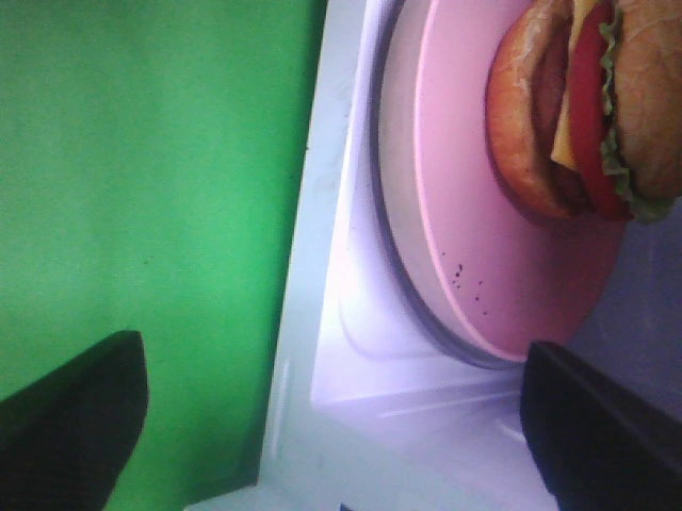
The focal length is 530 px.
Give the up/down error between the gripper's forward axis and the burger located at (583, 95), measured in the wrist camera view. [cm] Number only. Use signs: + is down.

-4.6

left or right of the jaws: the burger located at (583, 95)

right

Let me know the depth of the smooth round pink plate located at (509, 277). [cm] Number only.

28.0

